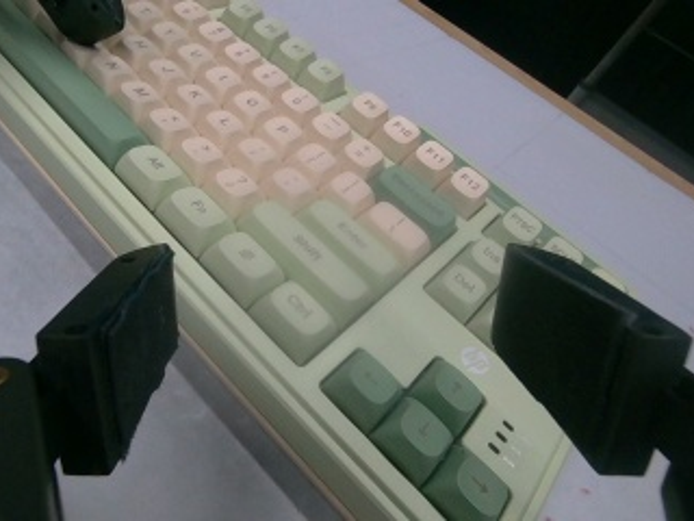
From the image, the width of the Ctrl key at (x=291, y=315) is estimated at 2.2 centimeters.
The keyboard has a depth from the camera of 18.2 centimeters.
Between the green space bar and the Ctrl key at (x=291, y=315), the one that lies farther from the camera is the green space bar.
